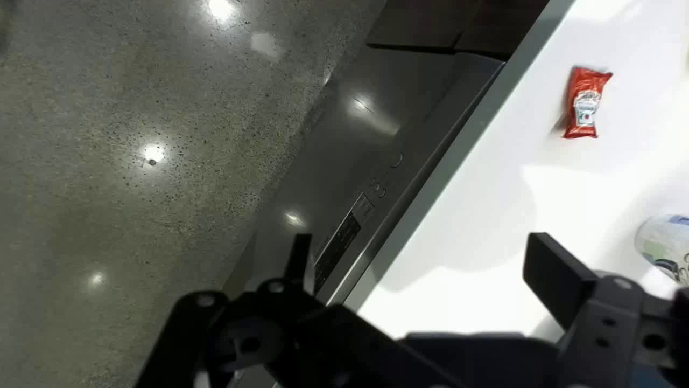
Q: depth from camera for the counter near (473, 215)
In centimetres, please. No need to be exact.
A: Somewhere near 41 cm.
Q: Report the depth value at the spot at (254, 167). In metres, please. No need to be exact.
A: 1.13 m, roughly.
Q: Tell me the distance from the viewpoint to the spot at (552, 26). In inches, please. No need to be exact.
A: It's 14 in away.
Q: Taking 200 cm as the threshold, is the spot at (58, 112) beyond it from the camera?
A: no
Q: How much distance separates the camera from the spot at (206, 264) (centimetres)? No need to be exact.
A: 119 cm or so.
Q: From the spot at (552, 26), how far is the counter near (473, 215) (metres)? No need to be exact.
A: About 0.19 m, straight-line.
